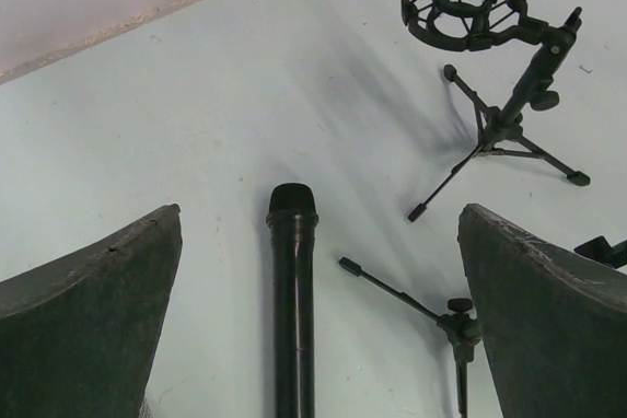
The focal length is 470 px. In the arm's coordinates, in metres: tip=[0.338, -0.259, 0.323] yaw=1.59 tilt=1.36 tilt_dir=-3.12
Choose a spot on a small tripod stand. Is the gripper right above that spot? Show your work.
Small tripod stand: at (454, 323)
Spot straight below the gripper: (316, 334)
Error right in the picture ~ 0.117 m
Error up in the picture ~ 0.008 m
Picture right, in the arm's axes = (cos(yaw), sin(yaw)) = (cos(1.59), sin(1.59)) = (-0.019, 1.000)
Picture up, in the arm's axes = (-sin(yaw), cos(yaw)) = (-1.000, -0.019)
Move = error right * picture right + error up * picture up = 0.117 * (-0.019, 1.000) + 0.008 * (-1.000, -0.019) = (-0.010, 0.117) m
New position = tip + move = (0.338, -0.259) + (-0.010, 0.117) = (0.328, -0.142) m
Length of the move = sqrt((-0.010)**2 + 0.117**2) = 0.117 m
Lined up (within 0.02 m)? 0.117 >= 0.02, so no
